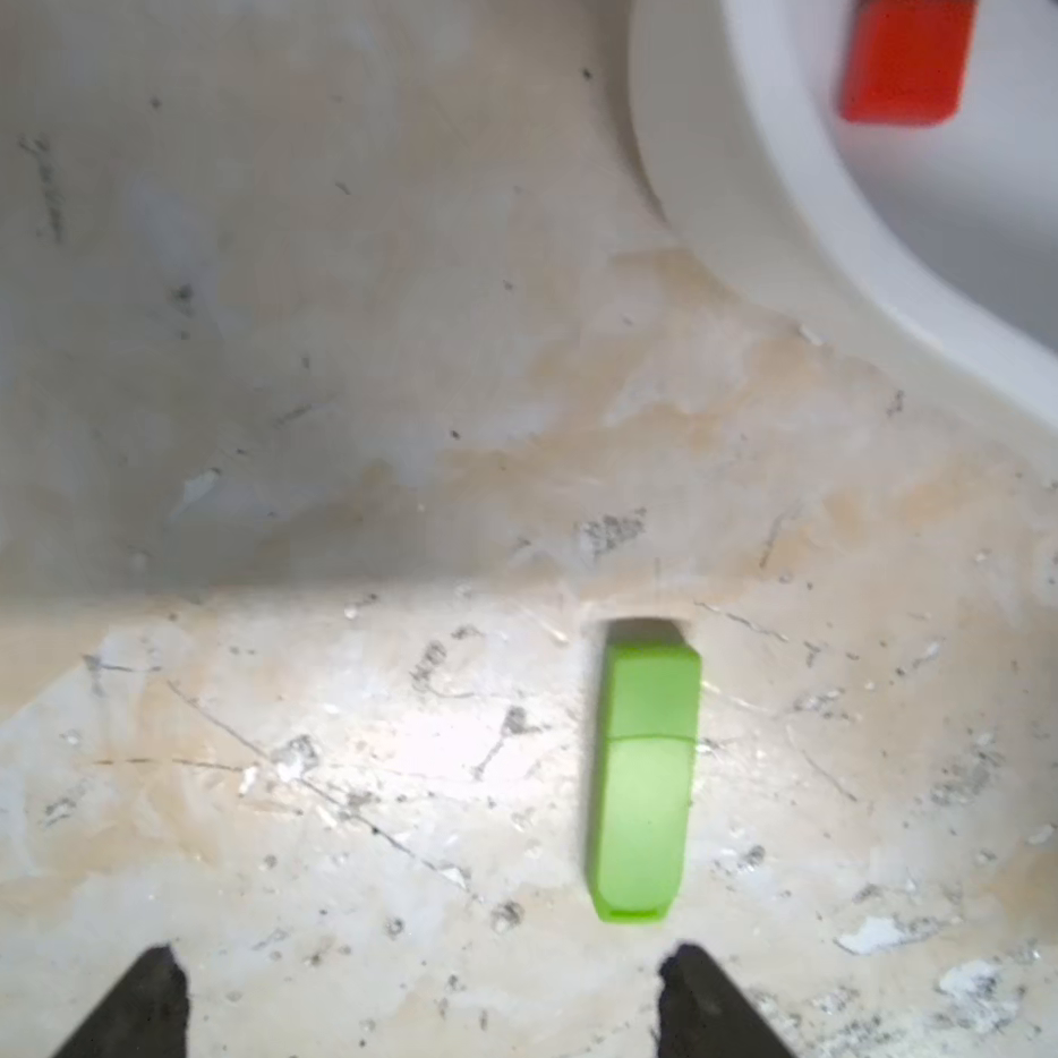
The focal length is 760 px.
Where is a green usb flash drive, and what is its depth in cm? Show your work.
Location: (648, 706)
Endpoints: (631, 921), (656, 637)
Span in the image = √((656 − 631)² + (921 − 637)²) = 285 px
Physical span ≈ 5.8 cm
Distance from the camera = focal length × physical span / span in the image = 760 × 5.8 / 285 = 15.5 cm
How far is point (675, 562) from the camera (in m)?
0.15
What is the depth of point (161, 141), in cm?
13.0
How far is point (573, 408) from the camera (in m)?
0.14
